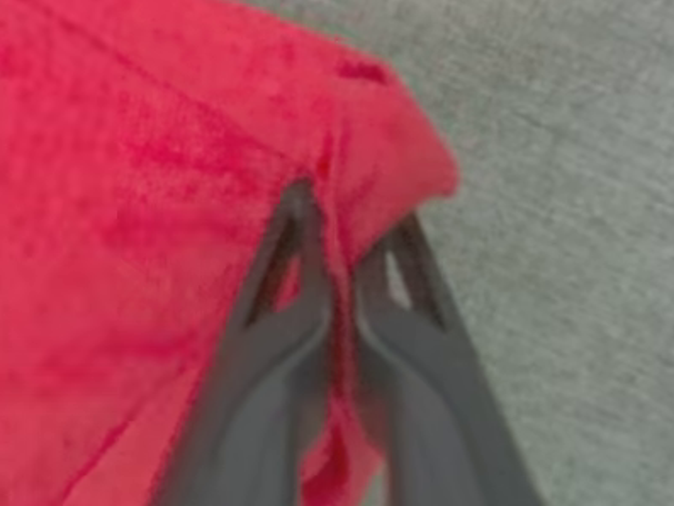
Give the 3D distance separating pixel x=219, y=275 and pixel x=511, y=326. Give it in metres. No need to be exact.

0.05

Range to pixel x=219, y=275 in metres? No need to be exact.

0.14

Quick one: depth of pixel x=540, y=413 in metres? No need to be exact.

0.15

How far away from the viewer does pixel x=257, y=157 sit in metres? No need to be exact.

0.13

